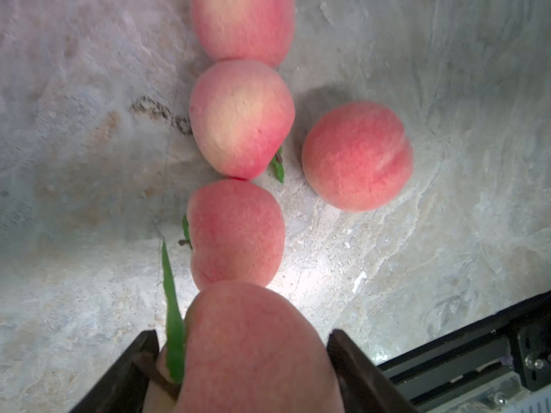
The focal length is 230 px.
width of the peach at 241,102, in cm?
6.9cm.

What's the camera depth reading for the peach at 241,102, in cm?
14.0cm.

